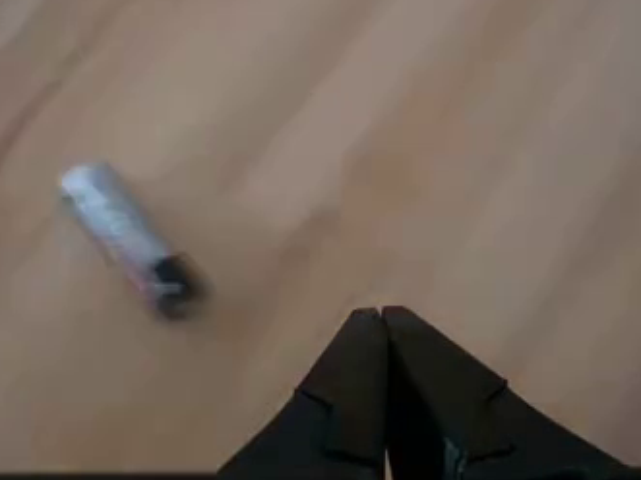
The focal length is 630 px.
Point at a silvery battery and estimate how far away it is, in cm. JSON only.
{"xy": [126, 237], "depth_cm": 17.9}
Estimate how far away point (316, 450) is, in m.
0.061
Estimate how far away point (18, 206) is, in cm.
18.5
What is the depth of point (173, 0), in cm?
19.8
